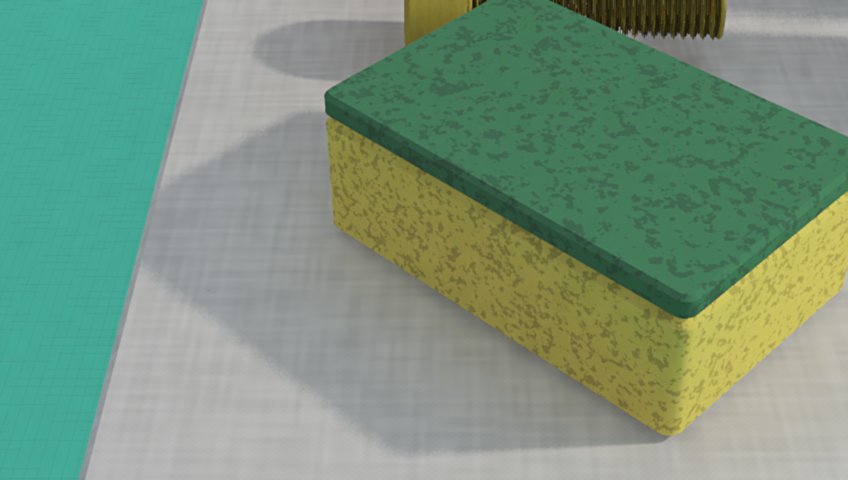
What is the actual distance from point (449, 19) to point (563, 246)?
0.366 ft

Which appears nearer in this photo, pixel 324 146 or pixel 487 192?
pixel 487 192

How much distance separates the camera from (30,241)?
5.341ft

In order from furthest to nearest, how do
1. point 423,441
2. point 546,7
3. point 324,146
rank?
1. point 324,146
2. point 546,7
3. point 423,441

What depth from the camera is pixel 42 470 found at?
1.36 m

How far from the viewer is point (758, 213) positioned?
26.9 centimetres

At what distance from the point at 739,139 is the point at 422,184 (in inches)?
2.57

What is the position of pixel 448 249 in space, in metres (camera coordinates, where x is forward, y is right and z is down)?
(0.297, 0.005, 0.002)

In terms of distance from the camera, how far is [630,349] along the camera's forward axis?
26.9 cm

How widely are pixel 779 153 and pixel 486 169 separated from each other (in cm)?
5.9

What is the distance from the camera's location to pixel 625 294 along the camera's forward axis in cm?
26.3

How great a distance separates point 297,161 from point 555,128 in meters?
0.08

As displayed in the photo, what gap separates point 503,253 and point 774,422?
63 millimetres

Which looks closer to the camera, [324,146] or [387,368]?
[387,368]

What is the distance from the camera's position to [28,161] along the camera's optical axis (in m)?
1.75

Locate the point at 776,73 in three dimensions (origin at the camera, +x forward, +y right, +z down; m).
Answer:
(0.375, 0.093, -0.044)

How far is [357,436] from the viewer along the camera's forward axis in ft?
0.91

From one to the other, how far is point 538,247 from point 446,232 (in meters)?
0.03

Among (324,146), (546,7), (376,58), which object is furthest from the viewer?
(376,58)

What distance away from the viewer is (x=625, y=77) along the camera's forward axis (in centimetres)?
30.6

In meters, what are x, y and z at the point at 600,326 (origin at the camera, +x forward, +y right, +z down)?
(0.272, 0.034, 0.017)

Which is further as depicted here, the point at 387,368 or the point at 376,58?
the point at 376,58

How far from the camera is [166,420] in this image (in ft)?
0.93
